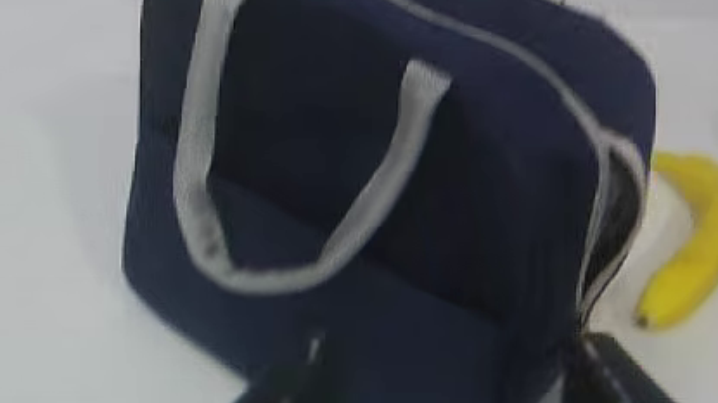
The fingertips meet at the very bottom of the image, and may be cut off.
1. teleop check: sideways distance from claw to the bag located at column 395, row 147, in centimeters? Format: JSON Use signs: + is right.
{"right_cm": -2}
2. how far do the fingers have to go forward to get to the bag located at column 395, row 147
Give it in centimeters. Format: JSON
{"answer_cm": 19}
